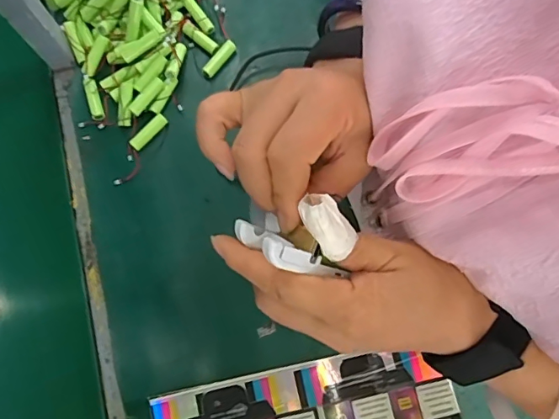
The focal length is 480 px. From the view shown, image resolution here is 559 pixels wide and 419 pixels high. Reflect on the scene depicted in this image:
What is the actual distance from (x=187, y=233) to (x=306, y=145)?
34.3cm

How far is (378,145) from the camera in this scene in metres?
0.26

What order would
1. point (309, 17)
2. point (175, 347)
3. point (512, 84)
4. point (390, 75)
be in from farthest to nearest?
1. point (309, 17)
2. point (175, 347)
3. point (390, 75)
4. point (512, 84)

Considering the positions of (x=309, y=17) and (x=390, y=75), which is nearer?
(x=390, y=75)

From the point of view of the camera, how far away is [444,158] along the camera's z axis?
22.7cm

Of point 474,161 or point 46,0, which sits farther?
point 46,0

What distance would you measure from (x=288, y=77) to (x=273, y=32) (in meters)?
0.37

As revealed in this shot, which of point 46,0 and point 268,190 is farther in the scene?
point 46,0

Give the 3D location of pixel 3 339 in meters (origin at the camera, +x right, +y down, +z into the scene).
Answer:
(-0.495, 0.233, 0.871)

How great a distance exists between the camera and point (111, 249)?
540mm

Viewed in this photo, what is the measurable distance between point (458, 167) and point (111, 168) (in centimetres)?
43.3

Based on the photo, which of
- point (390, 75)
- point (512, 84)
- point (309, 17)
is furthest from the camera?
point (309, 17)

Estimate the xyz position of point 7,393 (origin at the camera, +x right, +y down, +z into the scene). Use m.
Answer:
(-0.457, 0.309, 0.817)

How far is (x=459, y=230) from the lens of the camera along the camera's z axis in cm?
24.2

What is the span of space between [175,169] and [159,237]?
0.260 ft

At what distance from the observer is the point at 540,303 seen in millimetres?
218

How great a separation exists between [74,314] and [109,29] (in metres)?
0.63

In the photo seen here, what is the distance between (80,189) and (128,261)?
0.335 feet

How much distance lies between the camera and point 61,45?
55.1cm

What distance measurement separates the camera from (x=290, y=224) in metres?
0.25

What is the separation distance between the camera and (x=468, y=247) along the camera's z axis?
0.23 meters

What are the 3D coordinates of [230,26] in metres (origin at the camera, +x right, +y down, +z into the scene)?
(-0.060, -0.221, 0.586)

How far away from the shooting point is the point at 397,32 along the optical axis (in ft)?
0.74
